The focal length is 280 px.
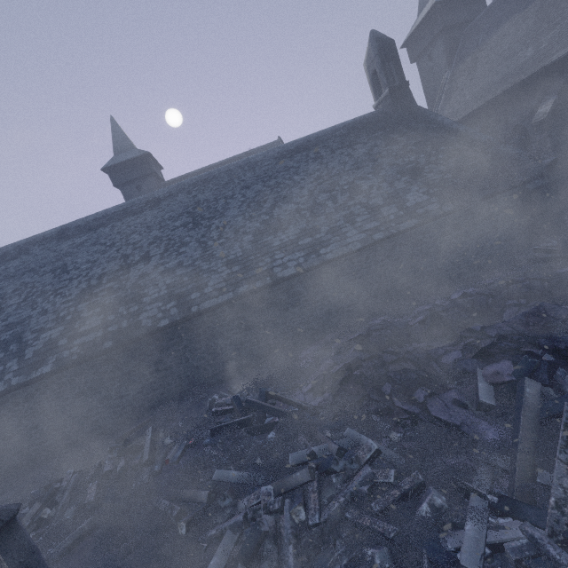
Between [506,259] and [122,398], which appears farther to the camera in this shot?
[506,259]

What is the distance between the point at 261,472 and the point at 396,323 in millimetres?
5792

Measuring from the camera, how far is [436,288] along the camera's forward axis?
11430 millimetres

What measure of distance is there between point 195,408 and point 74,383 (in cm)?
444

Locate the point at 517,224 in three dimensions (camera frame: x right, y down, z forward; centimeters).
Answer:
(956, -245, 1161)

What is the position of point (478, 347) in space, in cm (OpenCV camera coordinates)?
(426, 139, 621)

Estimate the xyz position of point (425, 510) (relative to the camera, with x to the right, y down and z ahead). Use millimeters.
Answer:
(1815, 2907, 3641)

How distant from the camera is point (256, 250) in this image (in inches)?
451

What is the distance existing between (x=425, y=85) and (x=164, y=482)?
30613 millimetres

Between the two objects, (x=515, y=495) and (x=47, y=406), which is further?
(x=47, y=406)

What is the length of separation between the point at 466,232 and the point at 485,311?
5.13m

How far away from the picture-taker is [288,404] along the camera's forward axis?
7219 millimetres

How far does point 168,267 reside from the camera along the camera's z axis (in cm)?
1173

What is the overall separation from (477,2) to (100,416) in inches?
1331

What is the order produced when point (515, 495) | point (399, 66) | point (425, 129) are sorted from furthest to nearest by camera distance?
point (399, 66), point (425, 129), point (515, 495)

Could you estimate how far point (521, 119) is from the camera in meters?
15.3

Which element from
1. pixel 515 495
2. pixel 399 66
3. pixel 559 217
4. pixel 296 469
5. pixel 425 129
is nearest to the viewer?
pixel 515 495

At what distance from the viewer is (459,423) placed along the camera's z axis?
4535 millimetres

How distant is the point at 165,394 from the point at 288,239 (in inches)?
296

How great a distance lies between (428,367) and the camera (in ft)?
20.3

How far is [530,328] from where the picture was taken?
623cm

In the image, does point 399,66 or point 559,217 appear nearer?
point 559,217

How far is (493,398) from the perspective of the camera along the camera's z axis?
15.4ft
